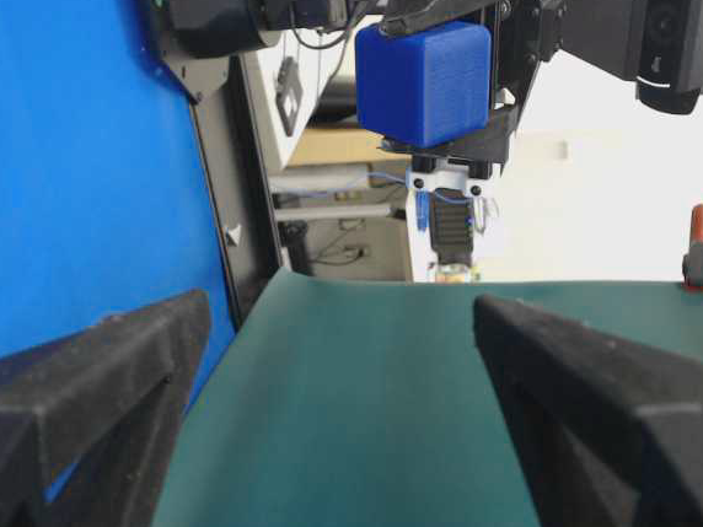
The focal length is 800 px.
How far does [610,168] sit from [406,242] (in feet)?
2.588

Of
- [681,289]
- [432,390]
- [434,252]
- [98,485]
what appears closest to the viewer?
[98,485]

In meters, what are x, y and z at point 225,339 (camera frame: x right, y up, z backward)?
(-0.135, -0.082, -0.856)

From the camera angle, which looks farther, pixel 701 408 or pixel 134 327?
pixel 134 327

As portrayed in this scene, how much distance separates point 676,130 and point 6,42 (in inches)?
103.18

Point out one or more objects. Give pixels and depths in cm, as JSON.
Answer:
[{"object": "red clamp handle", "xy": [702, 247], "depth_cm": 94.0}, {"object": "block", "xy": [424, 82], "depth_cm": 29.7}]

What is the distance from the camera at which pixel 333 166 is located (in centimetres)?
276.7

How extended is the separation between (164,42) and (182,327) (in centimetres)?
60.8

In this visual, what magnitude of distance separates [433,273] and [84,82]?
7.050ft

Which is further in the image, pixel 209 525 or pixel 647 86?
pixel 209 525

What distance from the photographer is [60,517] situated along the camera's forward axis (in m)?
0.117

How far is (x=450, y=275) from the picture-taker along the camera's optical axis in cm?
268.0

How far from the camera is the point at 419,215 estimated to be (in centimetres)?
249.5

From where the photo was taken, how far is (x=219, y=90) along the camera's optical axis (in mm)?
868

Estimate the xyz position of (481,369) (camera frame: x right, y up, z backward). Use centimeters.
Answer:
(13.3, -10.8, -81.6)

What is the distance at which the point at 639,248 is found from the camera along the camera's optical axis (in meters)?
2.898

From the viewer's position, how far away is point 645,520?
95mm

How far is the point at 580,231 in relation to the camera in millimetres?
2916
